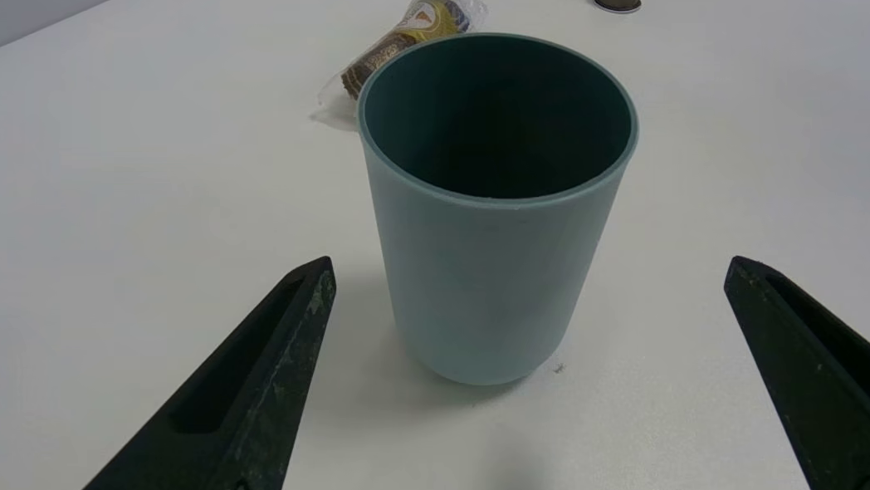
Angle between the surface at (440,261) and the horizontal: 86 deg
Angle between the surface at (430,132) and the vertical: 3 deg
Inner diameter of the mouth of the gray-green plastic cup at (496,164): 67mm
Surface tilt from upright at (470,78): 2 deg
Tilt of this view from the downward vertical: 41 deg
